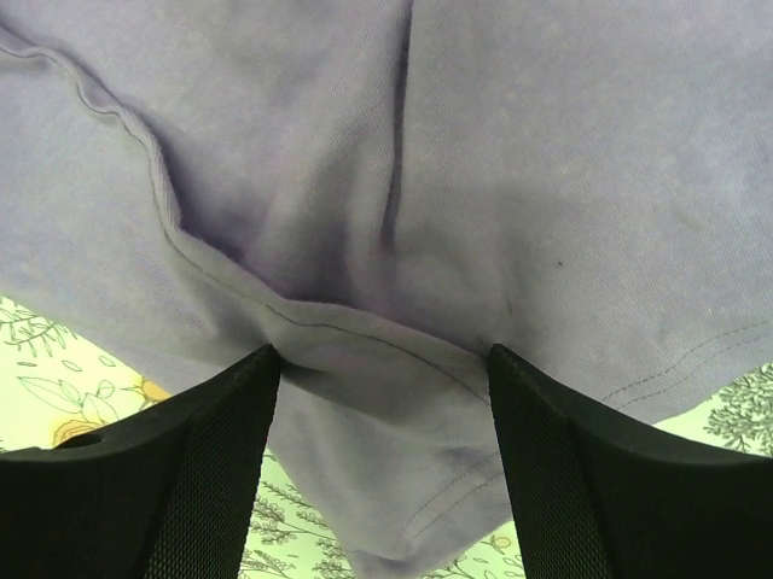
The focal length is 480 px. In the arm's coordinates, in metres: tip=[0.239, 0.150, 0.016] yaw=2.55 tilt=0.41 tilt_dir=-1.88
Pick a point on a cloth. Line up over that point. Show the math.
Cloth: pixel (382, 189)
Where the gripper would land: (382, 355)
Gap right in the picture ≈ 0.000 m
Gap up in the picture ≈ 0.052 m
Picture right, in the arm's axes = (cos(yaw), sin(yaw)) = (cos(2.55), sin(2.55)) = (-0.830, 0.558)
Picture up, in the arm's axes = (-sin(yaw), cos(yaw)) = (-0.558, -0.830)
Move = gap right · picture right + gap up · picture up = 0.000 · (-0.830, 0.558) + 0.052 · (-0.558, -0.830) = (-0.029, -0.043) m
New position = tip + move = (0.239, 0.150) + (-0.029, -0.043) = (0.210, 0.107) m
Length of the move = √((-0.029)² + (-0.043)²) = 0.052 m
Lined up before moving (within 0.02 m)? 0.052 ≥ 0.02, so no
